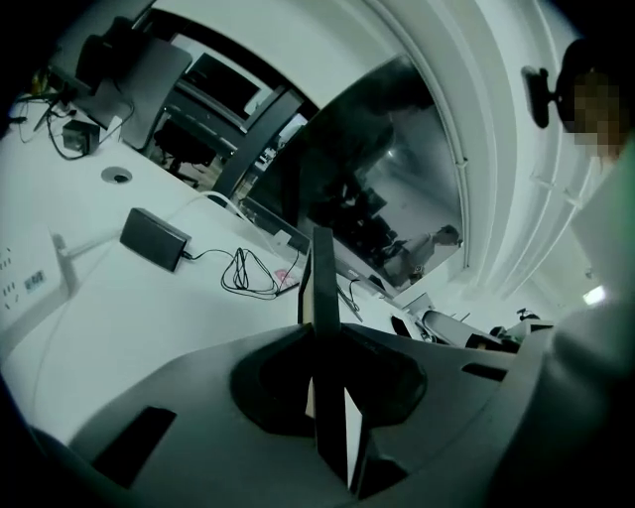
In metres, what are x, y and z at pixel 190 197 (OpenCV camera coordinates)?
(-0.290, -0.124, 0.265)

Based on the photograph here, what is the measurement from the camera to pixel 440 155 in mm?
215

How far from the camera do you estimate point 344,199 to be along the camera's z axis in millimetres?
250

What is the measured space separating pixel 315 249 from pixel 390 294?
0.530m

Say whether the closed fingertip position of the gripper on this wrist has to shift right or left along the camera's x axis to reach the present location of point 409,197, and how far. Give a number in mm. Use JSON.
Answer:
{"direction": "right", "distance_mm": 175}

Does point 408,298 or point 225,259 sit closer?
point 225,259

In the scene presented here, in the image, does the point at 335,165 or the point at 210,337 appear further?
the point at 335,165

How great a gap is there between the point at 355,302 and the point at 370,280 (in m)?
0.156

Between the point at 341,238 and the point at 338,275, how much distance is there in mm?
309

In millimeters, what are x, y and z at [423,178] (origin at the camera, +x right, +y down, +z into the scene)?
(204, -148, 244)

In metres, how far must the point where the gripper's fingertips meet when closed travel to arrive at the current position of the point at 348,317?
0.367

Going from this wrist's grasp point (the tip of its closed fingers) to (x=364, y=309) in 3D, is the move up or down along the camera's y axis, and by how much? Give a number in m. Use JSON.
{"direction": "down", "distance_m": 0.175}

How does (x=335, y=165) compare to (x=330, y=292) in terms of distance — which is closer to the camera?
(x=330, y=292)

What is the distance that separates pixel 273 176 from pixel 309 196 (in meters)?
0.065

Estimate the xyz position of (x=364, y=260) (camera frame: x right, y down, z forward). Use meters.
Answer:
(0.113, 0.020, 0.368)

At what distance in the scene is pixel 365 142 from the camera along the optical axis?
19.1cm

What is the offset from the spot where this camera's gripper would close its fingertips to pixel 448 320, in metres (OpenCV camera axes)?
(0.151, 0.031, 0.031)

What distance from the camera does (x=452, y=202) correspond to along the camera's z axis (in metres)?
0.301

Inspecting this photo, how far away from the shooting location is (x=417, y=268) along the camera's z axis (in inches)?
17.89

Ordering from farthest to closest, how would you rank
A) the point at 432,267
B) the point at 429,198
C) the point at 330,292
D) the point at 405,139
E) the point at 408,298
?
1. the point at 408,298
2. the point at 432,267
3. the point at 429,198
4. the point at 405,139
5. the point at 330,292

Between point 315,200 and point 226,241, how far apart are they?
0.198m

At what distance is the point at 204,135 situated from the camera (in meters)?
0.748

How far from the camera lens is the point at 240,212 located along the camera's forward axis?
1.108ft

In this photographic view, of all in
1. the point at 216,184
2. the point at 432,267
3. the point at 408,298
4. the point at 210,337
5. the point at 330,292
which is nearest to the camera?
the point at 330,292

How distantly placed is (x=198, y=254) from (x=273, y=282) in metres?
0.151

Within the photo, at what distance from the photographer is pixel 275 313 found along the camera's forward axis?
252 millimetres

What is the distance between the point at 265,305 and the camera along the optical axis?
0.250 m
